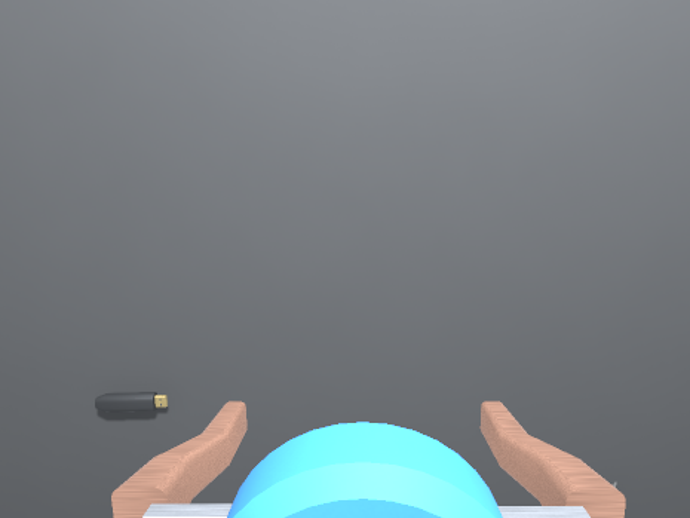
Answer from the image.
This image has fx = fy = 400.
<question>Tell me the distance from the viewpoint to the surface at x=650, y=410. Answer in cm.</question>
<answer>Roughly 28.3 cm</answer>
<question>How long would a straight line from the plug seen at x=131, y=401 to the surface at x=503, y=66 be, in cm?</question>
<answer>Roughly 30.4 cm</answer>
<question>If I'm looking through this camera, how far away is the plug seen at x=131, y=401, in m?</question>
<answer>Roughly 0.253 m</answer>
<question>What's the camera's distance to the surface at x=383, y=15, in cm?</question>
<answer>Roughly 22.2 cm</answer>
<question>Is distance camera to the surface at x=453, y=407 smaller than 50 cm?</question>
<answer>Yes</answer>
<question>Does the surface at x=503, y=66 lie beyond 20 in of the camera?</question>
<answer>No</answer>
